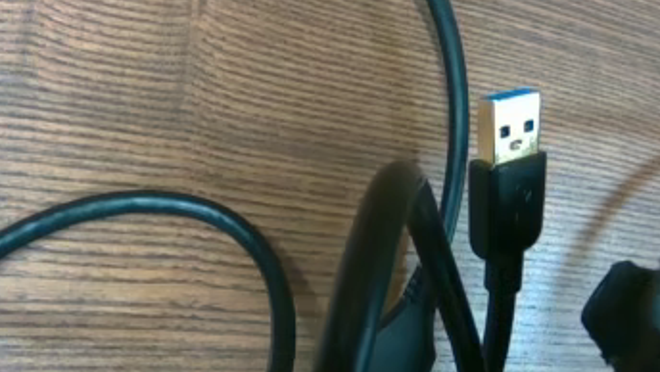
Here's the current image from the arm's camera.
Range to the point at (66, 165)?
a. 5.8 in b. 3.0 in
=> a.
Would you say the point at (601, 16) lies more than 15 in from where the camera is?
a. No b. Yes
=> a.
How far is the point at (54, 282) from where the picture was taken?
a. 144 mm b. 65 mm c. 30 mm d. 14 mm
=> a.
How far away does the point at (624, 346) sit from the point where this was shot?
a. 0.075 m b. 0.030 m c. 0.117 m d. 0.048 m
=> c.
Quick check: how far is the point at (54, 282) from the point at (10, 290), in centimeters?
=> 1.0 cm
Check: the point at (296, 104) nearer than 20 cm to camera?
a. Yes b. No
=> a.
